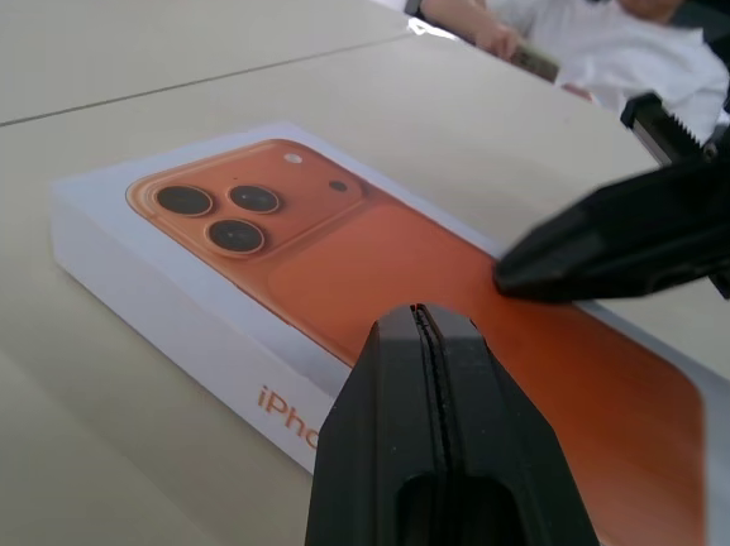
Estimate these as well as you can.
How far away from the viewer does pixel (x=572, y=62) sit in mm? Roughly is fine.
Close to 953 mm.
Where along the depth axis is the lid at (x=382, y=242), counting from the camera in mm? Roughly is fine.
Estimated at 156 mm.
Work out how far pixel (x=572, y=259) is from the camera's viewpoint. I need it in mm. Roughly is fine.
140 mm.
Can you tell me whether pixel (x=154, y=295) or pixel (x=401, y=354) is closer to the camera?
I'd say pixel (x=401, y=354).
Of pixel (x=265, y=199) and pixel (x=199, y=235), which sits deeper in the scene?
Pixel (x=265, y=199) is the farther one.
Along the viewing direction, how far away is pixel (x=709, y=463) in mm? Roughly is fine.
The depth is 128 mm.
I'm wondering how far pixel (x=199, y=235) is from the lid at (x=382, y=242). I need it in mm. Roughly is fine.
Looks like 54 mm.
